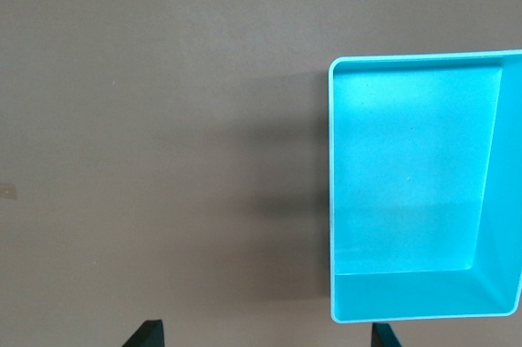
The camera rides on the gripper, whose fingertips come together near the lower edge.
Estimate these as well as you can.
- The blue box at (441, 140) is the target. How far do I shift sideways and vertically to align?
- 212 mm to the right and 108 mm up
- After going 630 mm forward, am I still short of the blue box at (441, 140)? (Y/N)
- N
